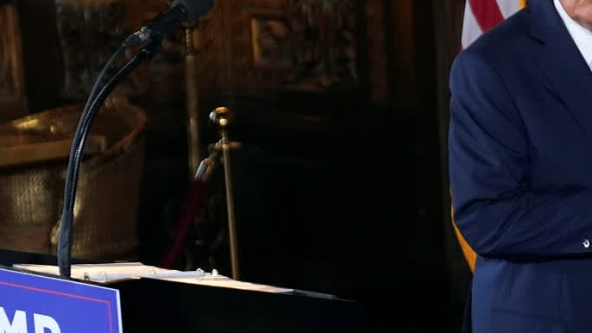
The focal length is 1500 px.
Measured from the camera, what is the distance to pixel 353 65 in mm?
7340

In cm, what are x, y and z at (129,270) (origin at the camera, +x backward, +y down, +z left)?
(-249, 17, 27)

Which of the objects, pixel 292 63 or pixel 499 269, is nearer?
pixel 499 269

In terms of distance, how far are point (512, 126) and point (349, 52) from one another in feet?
15.6

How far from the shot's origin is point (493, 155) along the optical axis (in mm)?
2607

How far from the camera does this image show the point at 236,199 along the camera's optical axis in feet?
24.9

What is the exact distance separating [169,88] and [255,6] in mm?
609

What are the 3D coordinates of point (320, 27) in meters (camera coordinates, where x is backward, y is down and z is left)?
(-7.36, -0.69, -0.12)

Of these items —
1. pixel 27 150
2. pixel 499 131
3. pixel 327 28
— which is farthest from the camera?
pixel 327 28

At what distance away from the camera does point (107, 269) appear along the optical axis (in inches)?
98.8

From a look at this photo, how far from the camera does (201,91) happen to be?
25.2ft

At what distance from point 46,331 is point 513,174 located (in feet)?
2.80

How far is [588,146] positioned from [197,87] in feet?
15.9

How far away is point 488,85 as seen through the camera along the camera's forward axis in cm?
263

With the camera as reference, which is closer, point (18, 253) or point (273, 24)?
point (18, 253)

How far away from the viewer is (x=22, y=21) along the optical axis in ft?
25.3

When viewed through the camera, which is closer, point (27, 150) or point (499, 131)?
point (499, 131)

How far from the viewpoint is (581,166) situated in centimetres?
262

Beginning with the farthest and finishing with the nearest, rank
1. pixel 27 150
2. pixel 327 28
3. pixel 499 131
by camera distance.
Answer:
1. pixel 327 28
2. pixel 27 150
3. pixel 499 131

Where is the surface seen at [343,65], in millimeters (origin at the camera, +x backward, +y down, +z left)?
(-7381, -496, -236)

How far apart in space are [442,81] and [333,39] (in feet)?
2.85

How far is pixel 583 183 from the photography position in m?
2.63

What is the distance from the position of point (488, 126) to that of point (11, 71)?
5.43m
